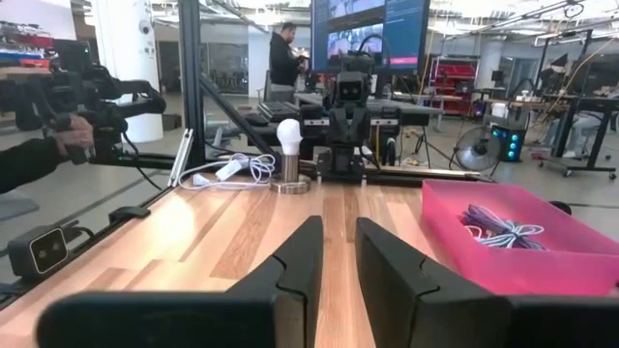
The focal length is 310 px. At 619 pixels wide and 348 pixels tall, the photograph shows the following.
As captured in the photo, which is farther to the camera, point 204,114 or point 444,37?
point 444,37

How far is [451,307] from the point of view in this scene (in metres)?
0.049

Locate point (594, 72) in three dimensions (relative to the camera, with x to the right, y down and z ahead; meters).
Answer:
(3.358, -1.229, 3.715)

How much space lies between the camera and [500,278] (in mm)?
383

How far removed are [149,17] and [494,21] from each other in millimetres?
4655

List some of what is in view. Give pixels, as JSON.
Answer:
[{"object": "person", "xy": [283, 53]}]

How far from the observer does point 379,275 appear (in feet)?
0.261

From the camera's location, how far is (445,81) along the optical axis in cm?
486.3

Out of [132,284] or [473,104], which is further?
[473,104]

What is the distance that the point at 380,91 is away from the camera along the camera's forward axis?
1.373m

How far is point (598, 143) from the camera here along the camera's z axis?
4039 millimetres

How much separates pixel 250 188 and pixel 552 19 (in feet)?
18.687

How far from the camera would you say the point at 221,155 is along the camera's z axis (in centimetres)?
90.7

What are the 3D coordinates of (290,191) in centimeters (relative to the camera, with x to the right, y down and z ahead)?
(-4.4, 3.3, 68.1)

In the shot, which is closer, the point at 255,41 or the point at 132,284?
the point at 132,284

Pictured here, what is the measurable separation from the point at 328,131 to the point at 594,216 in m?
3.416

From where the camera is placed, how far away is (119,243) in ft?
1.501

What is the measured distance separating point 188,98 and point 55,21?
4475 millimetres
